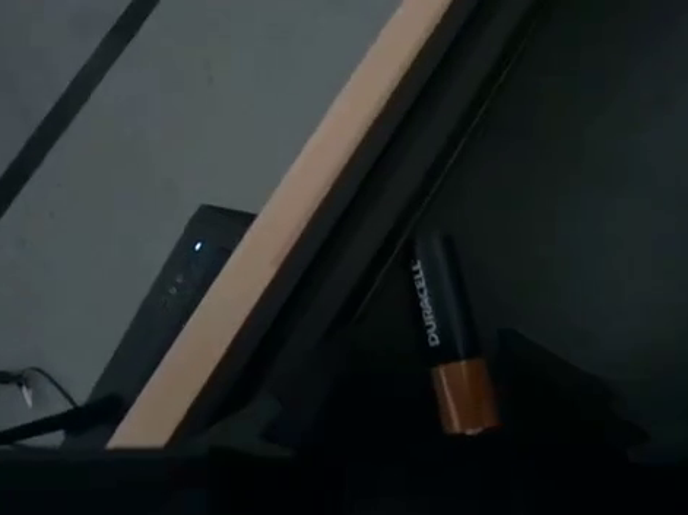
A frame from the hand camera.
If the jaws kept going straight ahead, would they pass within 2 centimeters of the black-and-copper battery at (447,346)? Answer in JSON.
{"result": true}
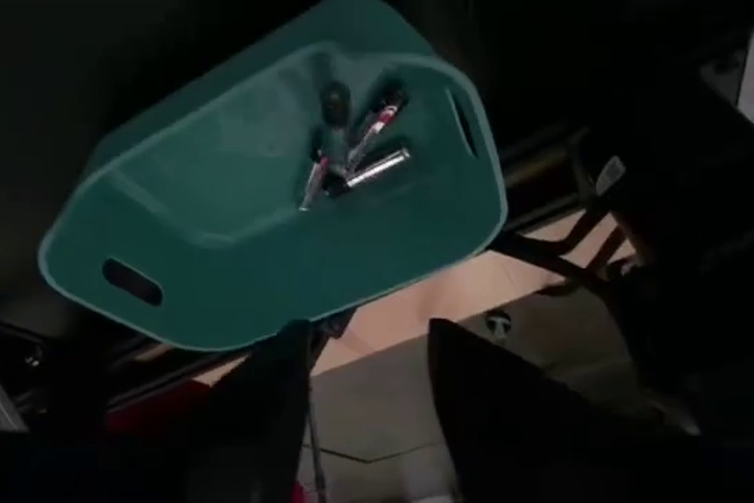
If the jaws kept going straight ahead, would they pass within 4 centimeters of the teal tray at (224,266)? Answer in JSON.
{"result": false}
